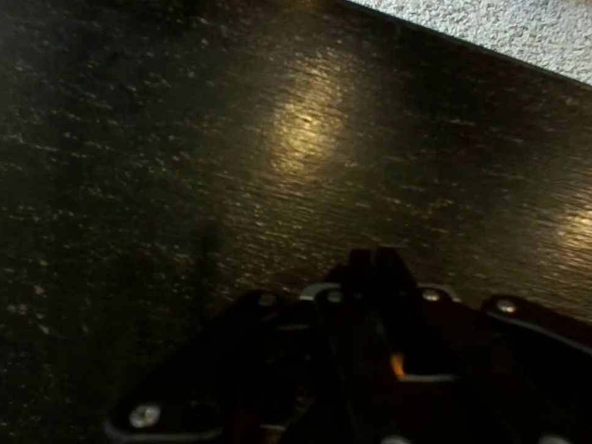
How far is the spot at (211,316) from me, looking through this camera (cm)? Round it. Roughly 16 centimeters.
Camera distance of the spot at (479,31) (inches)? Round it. The spot at (479,31) sits about 29 inches away.
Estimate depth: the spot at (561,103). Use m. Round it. Around 0.22 meters.
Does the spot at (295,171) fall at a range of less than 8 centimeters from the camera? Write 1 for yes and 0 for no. 0
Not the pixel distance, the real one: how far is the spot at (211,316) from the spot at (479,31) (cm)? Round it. It comes to 73 centimeters.
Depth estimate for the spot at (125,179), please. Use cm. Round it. It's 16 centimeters away.
